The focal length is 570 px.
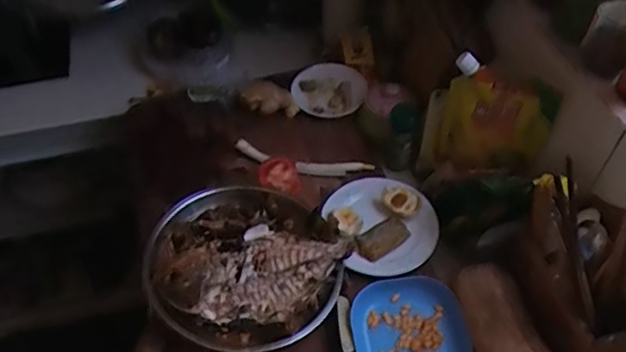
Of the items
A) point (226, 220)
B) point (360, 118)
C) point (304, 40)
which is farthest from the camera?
point (304, 40)

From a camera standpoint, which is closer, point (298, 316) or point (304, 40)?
point (298, 316)

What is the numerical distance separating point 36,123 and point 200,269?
1.642ft

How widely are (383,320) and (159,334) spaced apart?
0.257 metres

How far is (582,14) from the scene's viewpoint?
0.606m

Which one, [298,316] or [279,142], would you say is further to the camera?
[279,142]

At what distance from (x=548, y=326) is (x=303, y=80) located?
50.6 centimetres

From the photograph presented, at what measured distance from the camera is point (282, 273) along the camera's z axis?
68.4 cm

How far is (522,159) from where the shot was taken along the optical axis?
715 millimetres

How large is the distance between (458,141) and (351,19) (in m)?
0.340

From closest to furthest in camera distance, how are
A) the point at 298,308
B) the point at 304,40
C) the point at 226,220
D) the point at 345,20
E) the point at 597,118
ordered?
1. the point at 597,118
2. the point at 298,308
3. the point at 226,220
4. the point at 345,20
5. the point at 304,40

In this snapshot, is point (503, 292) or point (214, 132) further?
point (214, 132)

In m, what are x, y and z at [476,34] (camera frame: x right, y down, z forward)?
(0.215, -0.187, 0.750)

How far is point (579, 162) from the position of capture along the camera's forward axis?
63.6cm

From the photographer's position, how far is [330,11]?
0.945 m

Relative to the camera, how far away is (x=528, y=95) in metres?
0.660

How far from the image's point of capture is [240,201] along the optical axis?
75.4 centimetres

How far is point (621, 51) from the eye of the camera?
1.917ft

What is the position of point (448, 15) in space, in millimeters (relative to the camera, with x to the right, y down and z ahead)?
(184, -217, 774)

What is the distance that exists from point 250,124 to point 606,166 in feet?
1.641

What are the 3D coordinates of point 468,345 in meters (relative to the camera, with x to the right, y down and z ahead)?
(0.176, 0.191, 0.644)

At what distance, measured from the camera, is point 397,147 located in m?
0.824

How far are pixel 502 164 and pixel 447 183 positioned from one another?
0.072 metres
